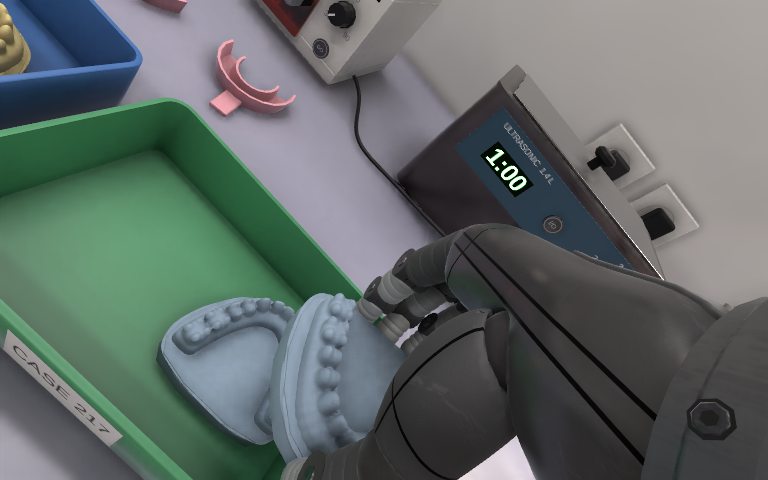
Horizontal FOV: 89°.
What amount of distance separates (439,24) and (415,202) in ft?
1.092

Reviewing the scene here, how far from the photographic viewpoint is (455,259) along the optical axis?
0.351ft

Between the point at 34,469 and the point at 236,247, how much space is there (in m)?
0.127

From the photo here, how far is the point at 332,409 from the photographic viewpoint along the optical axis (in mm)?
121

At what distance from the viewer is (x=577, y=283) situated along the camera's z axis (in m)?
0.067

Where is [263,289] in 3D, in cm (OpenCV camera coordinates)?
(-7.1, 2.9, 23.1)

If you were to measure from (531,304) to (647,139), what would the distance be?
60.6 cm

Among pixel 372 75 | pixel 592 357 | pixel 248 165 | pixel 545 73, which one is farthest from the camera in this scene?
pixel 545 73

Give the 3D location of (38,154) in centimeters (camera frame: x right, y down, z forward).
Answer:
(-14.6, -3.6, 16.5)

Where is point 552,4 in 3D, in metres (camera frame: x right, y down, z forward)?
(0.223, -0.312, 0.517)

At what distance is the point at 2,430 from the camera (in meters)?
0.137

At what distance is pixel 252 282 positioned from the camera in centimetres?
22.8

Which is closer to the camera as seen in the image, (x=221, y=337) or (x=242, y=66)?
(x=221, y=337)

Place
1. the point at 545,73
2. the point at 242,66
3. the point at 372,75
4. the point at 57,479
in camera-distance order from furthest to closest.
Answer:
the point at 545,73
the point at 372,75
the point at 242,66
the point at 57,479

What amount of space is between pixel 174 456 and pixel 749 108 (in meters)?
0.686

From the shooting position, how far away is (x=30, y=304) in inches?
6.14

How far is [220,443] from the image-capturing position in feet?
0.577

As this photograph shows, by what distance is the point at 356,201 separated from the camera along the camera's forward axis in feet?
1.117

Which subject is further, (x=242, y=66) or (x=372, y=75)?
(x=372, y=75)

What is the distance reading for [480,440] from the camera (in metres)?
0.073

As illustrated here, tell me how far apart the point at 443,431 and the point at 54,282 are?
0.177m

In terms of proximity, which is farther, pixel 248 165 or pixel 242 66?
pixel 242 66

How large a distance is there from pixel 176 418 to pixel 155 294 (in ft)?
0.192
